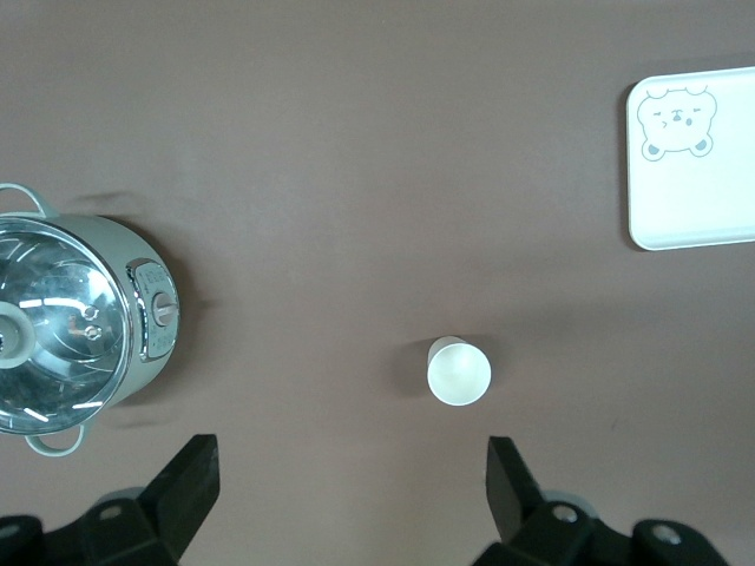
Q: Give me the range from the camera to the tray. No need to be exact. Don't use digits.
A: Fifty-nine centimetres
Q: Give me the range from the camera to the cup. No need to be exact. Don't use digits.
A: Fifty-five centimetres
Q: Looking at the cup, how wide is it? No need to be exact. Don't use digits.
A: Seven centimetres
